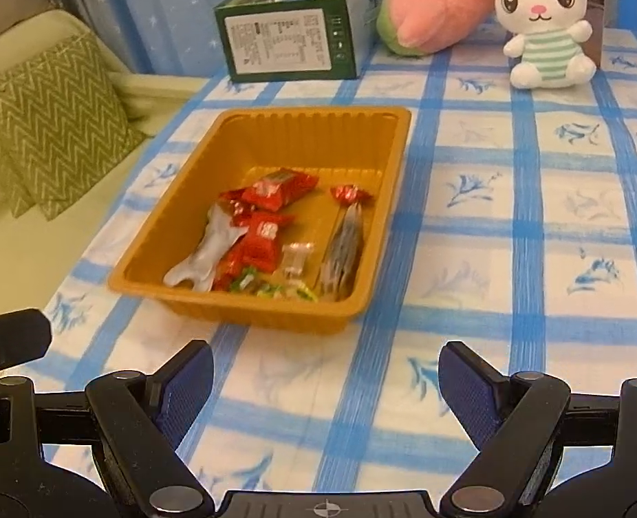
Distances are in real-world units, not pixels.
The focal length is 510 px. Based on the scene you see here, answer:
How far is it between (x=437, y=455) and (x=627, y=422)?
0.28 m

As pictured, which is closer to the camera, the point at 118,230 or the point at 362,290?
the point at 362,290

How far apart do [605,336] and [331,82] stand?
0.52 m

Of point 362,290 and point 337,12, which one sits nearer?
point 362,290

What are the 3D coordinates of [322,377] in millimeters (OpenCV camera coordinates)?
(3, 89, 383)

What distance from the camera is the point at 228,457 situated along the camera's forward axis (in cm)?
34.6

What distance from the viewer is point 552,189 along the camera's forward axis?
48.1 centimetres

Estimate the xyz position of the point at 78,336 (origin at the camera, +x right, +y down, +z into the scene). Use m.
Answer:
(-0.227, 0.076, 0.448)

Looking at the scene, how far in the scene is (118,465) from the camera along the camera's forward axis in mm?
66

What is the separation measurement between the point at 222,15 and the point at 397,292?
0.51 meters

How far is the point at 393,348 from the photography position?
1.283 feet

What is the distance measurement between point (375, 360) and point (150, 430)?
0.32 m

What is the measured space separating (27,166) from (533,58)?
3.823 ft

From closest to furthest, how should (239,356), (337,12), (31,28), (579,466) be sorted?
(579,466) → (239,356) → (337,12) → (31,28)

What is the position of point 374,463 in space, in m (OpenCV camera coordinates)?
(0.037, 0.138, 0.327)

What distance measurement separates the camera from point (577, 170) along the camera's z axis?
49.3 cm

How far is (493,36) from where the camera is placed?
2.471 ft

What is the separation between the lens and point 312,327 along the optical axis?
1.309ft

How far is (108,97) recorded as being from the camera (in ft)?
4.21

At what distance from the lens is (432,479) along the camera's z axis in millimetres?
311

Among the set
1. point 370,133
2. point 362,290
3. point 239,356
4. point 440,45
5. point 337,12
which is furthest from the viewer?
point 440,45

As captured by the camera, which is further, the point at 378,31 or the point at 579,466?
the point at 378,31

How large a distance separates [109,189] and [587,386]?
1210mm
